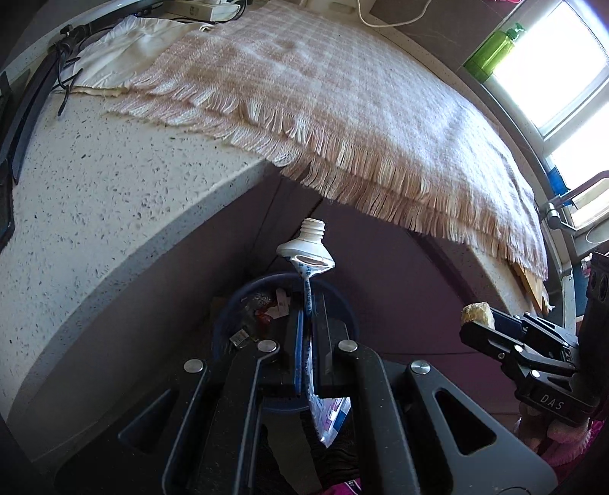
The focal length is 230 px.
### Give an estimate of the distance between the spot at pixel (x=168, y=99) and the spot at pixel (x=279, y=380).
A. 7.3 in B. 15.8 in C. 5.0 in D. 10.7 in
A

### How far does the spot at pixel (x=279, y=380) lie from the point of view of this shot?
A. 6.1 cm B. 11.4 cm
A

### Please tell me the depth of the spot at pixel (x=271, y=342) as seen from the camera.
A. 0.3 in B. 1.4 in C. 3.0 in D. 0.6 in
C

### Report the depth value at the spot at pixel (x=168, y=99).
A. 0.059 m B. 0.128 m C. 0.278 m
B

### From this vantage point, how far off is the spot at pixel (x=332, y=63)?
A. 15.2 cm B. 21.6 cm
B

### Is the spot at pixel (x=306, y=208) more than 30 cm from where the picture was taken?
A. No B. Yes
B

